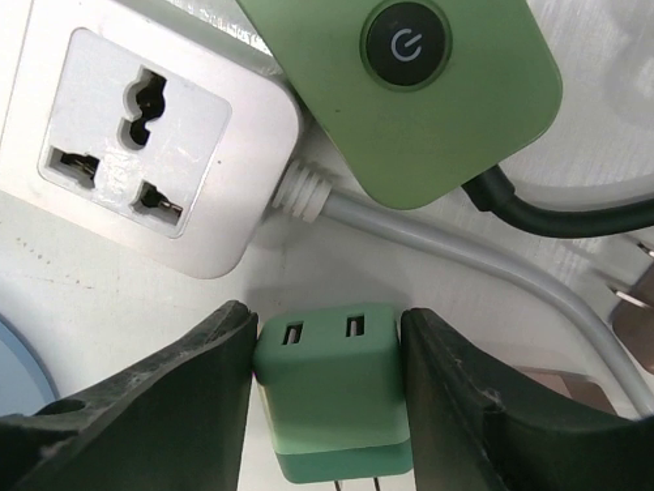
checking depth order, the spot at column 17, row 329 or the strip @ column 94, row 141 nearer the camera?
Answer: strip @ column 94, row 141
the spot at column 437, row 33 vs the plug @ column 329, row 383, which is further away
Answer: plug @ column 329, row 383
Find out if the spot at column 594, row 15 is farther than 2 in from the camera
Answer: yes
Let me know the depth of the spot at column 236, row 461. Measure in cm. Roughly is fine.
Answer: 12
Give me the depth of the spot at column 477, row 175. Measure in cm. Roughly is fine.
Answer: 12
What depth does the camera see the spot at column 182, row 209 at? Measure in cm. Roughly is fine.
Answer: 12
